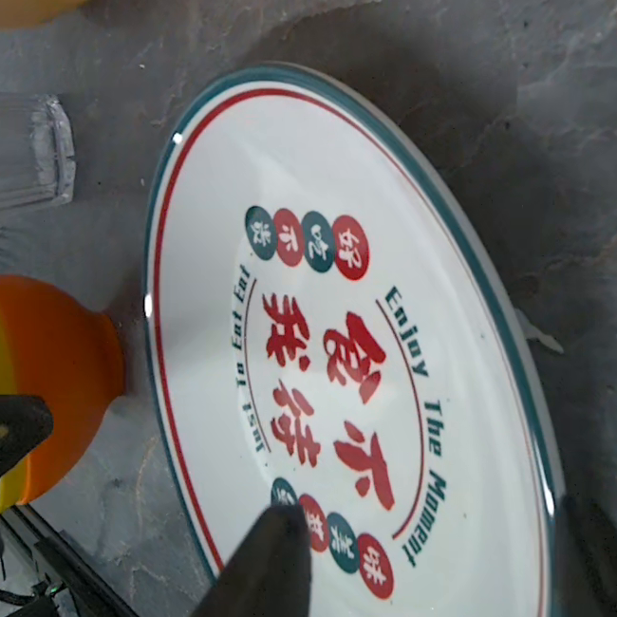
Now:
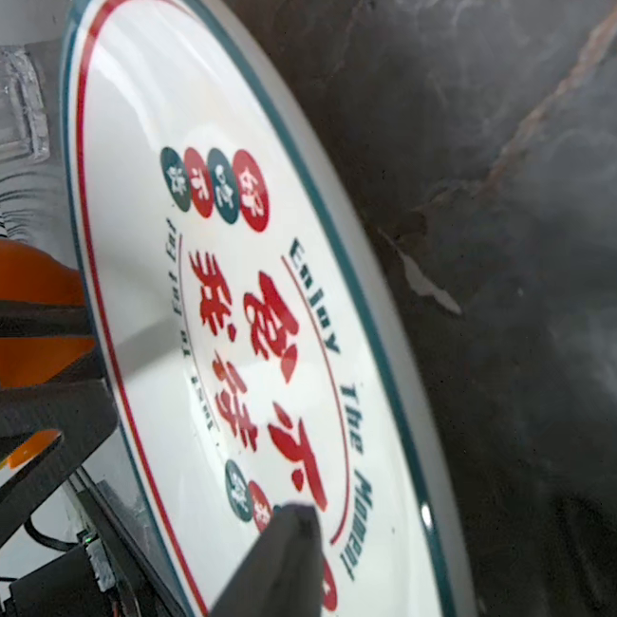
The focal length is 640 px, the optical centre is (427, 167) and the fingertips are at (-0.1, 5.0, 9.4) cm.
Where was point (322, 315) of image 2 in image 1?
[413, 346]
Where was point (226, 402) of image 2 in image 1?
[284, 425]
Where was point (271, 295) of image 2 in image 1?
[358, 331]
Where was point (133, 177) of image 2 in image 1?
[213, 230]
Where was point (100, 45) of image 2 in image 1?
[214, 125]
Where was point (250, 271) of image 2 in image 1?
[336, 311]
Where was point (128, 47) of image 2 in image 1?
[244, 130]
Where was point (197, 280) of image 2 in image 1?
[269, 319]
